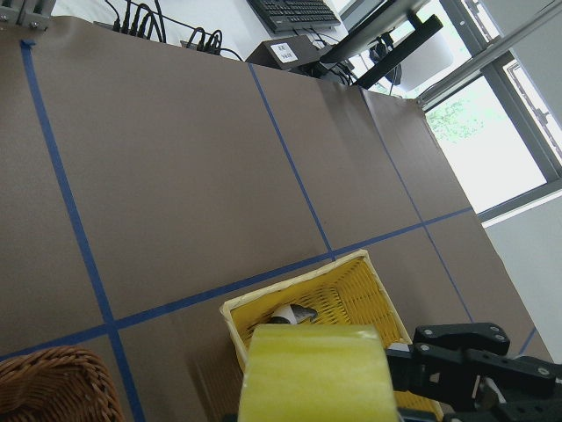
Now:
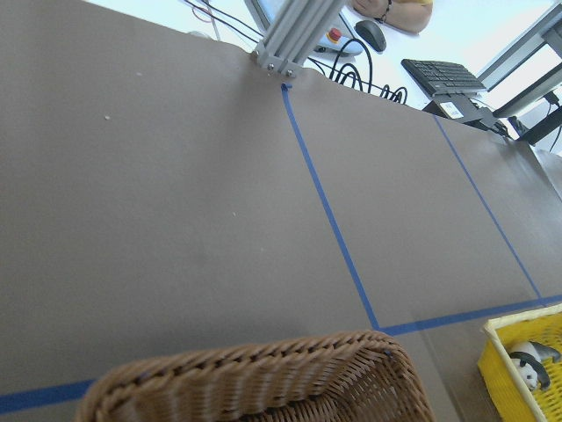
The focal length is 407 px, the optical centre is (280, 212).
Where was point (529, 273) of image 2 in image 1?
[325, 229]
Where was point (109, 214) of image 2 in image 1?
out of view
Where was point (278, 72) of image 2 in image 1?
[18, 24]
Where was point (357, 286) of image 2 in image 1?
[94, 279]
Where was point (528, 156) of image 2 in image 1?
[358, 103]
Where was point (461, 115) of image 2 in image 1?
[295, 58]
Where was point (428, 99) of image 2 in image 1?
[271, 37]
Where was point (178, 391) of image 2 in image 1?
out of view
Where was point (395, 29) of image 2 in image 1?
out of view
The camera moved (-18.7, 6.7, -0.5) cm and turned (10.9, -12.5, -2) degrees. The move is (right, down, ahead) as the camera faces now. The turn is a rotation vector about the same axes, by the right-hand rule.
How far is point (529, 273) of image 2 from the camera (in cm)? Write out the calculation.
In image 1: (325, 229)
Lens distortion: small
Corrected for the turn = (325, 229) rotated by (-10.9, 12.5, 2) degrees = (419, 315)
Parallax in x = 419 - 529 = -110 px
Pixels from centre = 419 - 280 = 139 px
Depth = (focal length * move right - pixels from centre * move ahead) / parallax = (407 * (-18.7) - 139 * (-0.5)) / (-110) = (-7610.9 - (-69.5)) / (-110) = -7541.4 / (-110) = 68.6 cm
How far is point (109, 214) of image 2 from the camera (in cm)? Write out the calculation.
In image 1: out of view, so can't triangulate
Depth by eye ~ 33.1 cm
